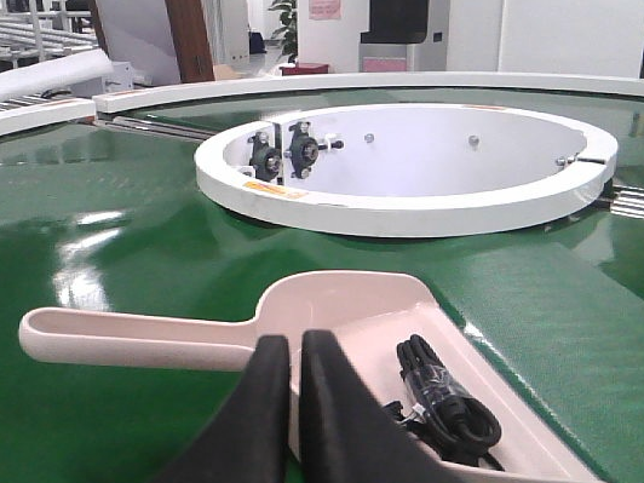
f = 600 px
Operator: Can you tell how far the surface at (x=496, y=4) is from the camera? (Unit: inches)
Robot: ~140.1 inches
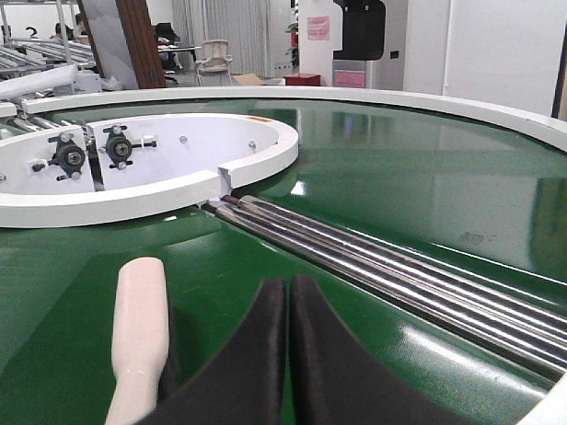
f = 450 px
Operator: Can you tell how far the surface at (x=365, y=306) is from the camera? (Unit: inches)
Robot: ~16.8 inches
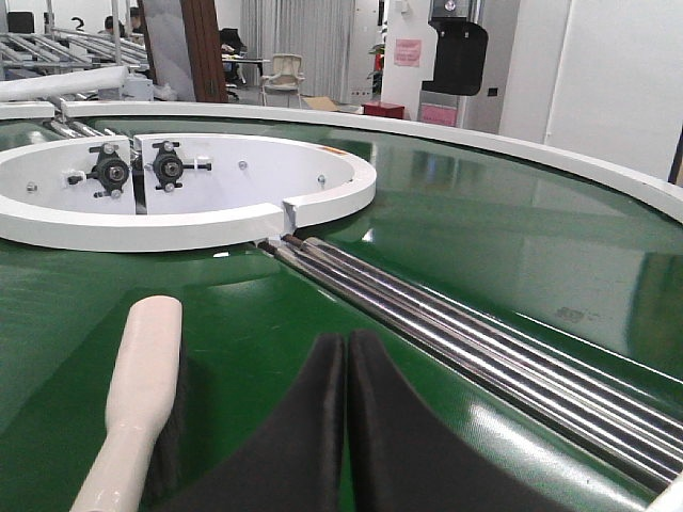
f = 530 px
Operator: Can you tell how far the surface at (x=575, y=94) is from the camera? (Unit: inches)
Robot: ~130.2 inches
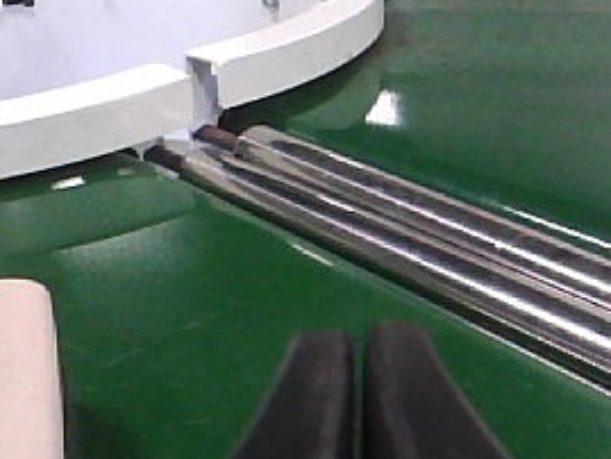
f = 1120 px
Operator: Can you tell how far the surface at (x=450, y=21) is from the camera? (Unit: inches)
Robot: ~35.8 inches
